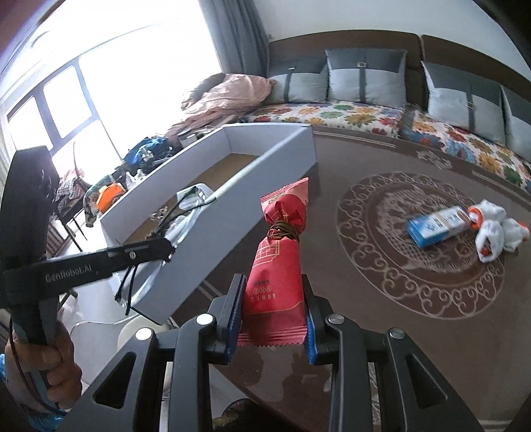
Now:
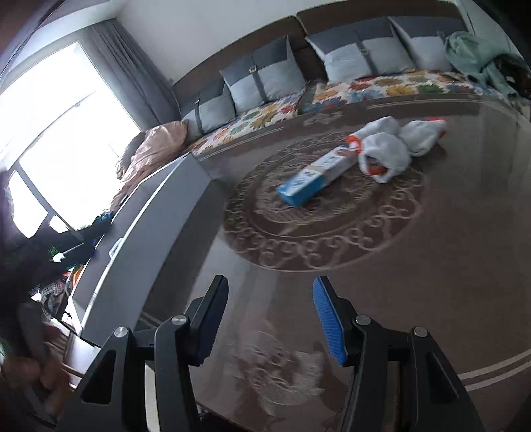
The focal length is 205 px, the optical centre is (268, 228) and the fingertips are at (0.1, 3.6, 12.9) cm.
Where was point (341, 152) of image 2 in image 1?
[460, 215]
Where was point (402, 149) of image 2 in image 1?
[502, 241]
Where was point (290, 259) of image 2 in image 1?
[409, 296]
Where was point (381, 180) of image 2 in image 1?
[483, 260]
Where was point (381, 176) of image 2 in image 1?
[484, 256]
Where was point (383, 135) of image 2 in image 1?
[498, 225]
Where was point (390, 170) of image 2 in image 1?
[491, 256]
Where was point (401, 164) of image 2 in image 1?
[497, 254]
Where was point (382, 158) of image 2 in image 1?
[493, 245]
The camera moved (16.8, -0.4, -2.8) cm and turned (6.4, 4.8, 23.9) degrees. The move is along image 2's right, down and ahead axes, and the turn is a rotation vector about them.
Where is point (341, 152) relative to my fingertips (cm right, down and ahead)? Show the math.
In image 1: (460, 215)
Lens distortion: too large to triangulate
Estimated depth ≈ 30.2 cm
Right of the camera ≈ 11.7 cm
Down from the camera ≈ -12.3 cm
Offset = (right, down, depth) − fingertips = (11.7, -12.3, 30.2) − (0.1, 3.6, 12.9) = (11.6, -15.9, 17.3) cm
Between the fingers? no
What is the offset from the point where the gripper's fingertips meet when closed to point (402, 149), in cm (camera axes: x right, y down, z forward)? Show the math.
In image 1: (502, 241)
Lens distortion: too large to triangulate
Estimated depth ≈ 22.9 cm
Right of the camera ≈ 18.9 cm
Down from the camera ≈ -11.2 cm
Offset = (right, down, depth) − fingertips = (18.9, -11.2, 22.9) − (0.1, 3.6, 12.9) = (18.8, -14.8, 10.0) cm
Between the fingers? no
